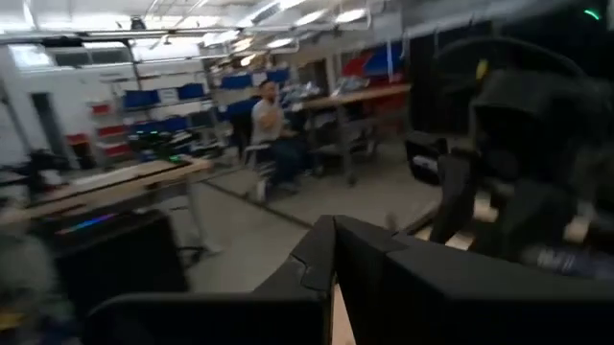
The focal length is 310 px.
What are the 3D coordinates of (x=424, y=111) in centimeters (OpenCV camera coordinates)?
(182.8, -100.9, 490.6)

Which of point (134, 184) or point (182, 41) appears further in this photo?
point (182, 41)

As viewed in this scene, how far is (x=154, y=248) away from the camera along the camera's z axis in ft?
6.013

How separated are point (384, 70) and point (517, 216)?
4.686 meters

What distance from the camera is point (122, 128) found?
4.774 meters

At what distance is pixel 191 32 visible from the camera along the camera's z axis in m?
5.517

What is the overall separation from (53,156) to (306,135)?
2673mm

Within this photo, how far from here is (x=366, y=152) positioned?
4707 mm

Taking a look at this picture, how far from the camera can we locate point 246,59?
19.206 feet

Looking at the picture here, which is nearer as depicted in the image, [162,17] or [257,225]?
[257,225]

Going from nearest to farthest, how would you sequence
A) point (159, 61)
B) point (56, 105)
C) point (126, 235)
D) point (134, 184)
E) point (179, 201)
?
point (126, 235), point (134, 184), point (179, 201), point (56, 105), point (159, 61)

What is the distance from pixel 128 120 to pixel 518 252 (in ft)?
18.375

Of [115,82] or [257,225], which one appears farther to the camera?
[115,82]

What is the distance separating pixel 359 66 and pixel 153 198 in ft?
11.216

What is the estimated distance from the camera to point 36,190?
6.932ft

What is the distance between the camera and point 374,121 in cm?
374.7

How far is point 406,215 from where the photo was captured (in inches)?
103.72

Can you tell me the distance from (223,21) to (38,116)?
10.759ft

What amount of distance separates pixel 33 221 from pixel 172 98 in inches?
144.45

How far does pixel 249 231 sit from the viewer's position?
9.255 feet

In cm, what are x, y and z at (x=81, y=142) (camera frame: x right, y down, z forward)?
(-334.4, -48.4, 451.2)

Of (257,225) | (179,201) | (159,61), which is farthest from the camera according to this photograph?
(159,61)

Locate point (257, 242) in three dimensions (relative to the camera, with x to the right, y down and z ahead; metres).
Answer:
(-0.429, 0.564, 2.590)
